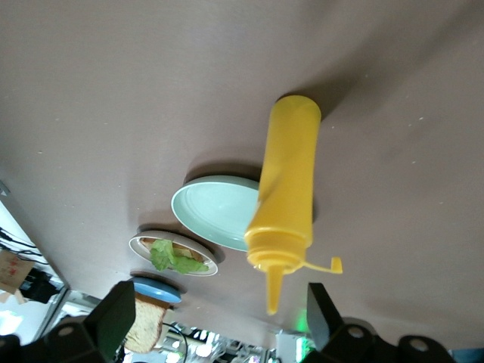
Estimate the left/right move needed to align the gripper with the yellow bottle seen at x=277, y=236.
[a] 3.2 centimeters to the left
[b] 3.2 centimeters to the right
b
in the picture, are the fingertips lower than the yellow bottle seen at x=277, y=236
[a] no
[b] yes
b
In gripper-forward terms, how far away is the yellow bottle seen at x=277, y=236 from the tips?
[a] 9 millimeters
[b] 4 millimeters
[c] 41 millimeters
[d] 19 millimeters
d
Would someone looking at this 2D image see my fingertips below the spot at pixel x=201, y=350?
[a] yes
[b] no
b
